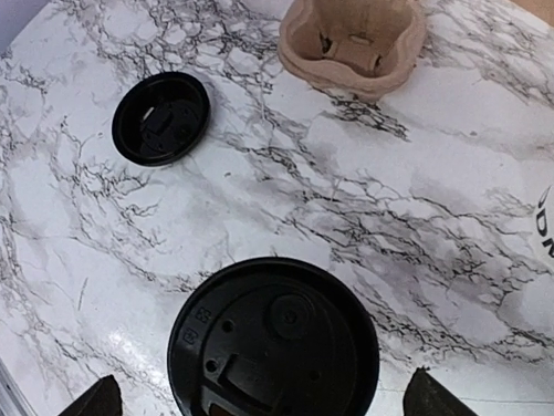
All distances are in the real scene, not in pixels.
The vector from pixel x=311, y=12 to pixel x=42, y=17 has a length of 0.433 m.
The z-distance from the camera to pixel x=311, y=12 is 0.271 m.
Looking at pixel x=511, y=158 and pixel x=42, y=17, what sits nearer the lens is pixel x=511, y=158.
